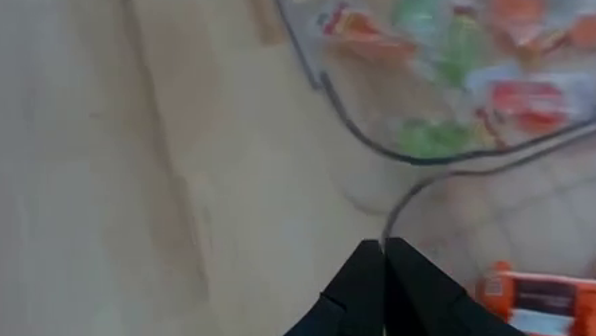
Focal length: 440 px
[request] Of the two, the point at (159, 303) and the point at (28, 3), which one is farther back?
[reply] The point at (28, 3)
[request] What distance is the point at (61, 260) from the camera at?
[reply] ~236 mm
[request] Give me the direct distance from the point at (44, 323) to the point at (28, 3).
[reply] ~202 mm
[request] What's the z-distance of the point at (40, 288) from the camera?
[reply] ~231 mm
